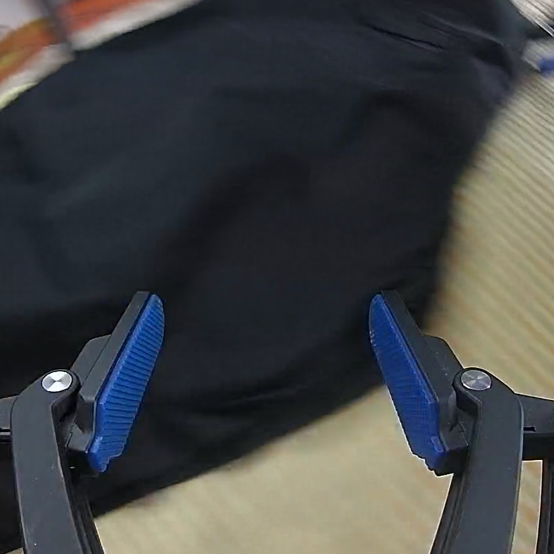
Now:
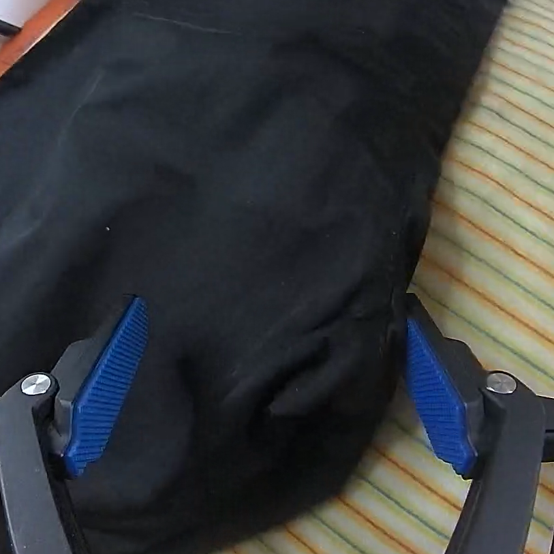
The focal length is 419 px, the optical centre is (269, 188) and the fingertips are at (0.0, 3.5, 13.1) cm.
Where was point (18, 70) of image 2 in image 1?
[134, 37]
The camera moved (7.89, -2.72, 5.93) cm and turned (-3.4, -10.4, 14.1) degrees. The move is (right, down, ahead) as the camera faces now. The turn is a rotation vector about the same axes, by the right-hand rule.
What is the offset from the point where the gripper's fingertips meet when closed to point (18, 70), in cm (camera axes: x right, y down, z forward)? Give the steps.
Match in image 1: (134, 37)
Lens distortion: too large to triangulate
Depth ~ 21.6 cm
Right of the camera ~ -15.4 cm
Down from the camera ~ -7.2 cm
Offset = (right, down, depth) - fingertips = (-15.4, -7.2, 21.6) - (0.0, 3.5, 13.1) = (-15.4, -10.7, 8.5) cm
Is that point where the fingertips would close? no
